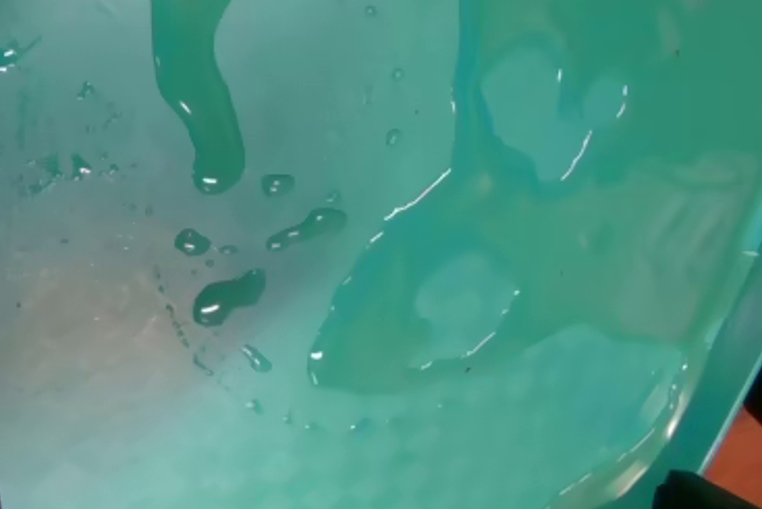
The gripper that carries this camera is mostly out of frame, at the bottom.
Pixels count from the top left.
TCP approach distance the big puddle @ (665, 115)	13.4 cm
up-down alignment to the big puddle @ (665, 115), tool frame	2.2 cm up
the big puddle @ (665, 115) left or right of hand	Right
